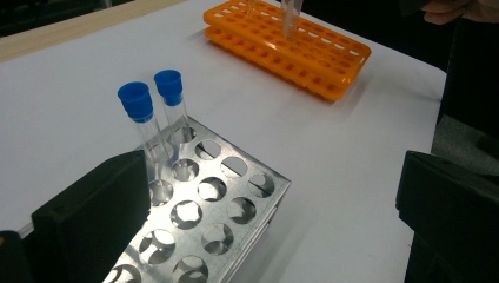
Query: Horizontally in the image, is the blue cap located at [167, 78] on the left or the right of the orange rack located at [319, 60]?
Result: left
Query: Which way, closer to the camera or farther from it, must the orange rack located at [319, 60] be carried to arrive at the blue cap located at [167, 78]?
Result: closer
Query: Does the blue cap located at [167, 78] measure narrower than 1.3 in?
Result: yes
